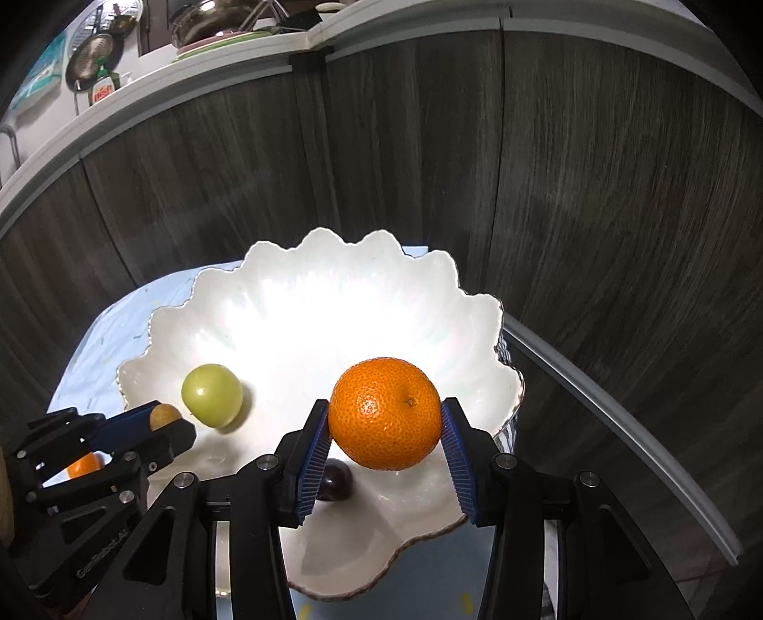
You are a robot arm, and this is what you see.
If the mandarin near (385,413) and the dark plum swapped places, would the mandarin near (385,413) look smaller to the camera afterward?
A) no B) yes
B) yes
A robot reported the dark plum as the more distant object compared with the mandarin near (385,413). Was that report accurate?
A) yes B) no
A) yes
